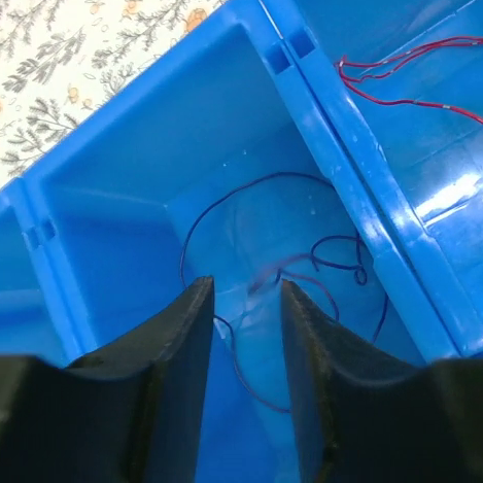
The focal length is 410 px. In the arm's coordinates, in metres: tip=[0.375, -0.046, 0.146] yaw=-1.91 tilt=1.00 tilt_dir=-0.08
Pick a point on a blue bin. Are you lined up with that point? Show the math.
Blue bin: at (434, 168)
Going straight down, the gripper lands at: (319, 279)
Error right in the picture: about 0.070 m
Error up in the picture: about 0.066 m
Picture right, in the arm's axes = (cos(yaw), sin(yaw)) = (cos(-1.91), sin(-1.91)) = (-0.333, -0.943)
Picture up, in the arm's axes = (-sin(yaw), cos(yaw)) = (0.943, -0.333)
Move = error right * picture right + error up * picture up = 0.070 * (-0.333, -0.943) + 0.066 * (0.943, -0.333) = (0.039, -0.088) m
Target = tip + move = (0.375, -0.046) + (0.039, -0.088) = (0.414, -0.134) m
Length of the move = sqrt(0.039^2 + (-0.088)^2) = 0.096 m
Lined up (within 0.02 m)? 0.096 >= 0.02, so no
